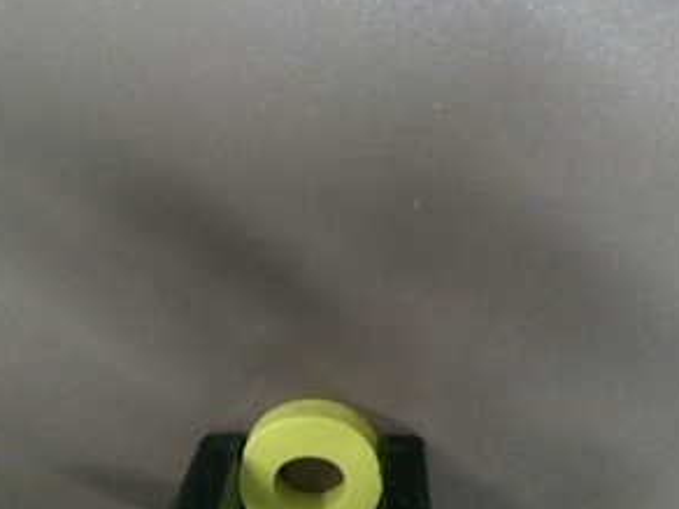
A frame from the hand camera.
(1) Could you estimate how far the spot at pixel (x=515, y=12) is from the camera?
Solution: 14.0 centimeters
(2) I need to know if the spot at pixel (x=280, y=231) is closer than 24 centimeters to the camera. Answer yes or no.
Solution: yes
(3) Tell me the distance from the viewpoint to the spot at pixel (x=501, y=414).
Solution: 15.8 centimeters
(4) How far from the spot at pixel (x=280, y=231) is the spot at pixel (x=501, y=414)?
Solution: 4.9 centimeters
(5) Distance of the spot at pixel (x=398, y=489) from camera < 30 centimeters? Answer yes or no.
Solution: yes
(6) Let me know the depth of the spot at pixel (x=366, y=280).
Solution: 15.3 centimeters
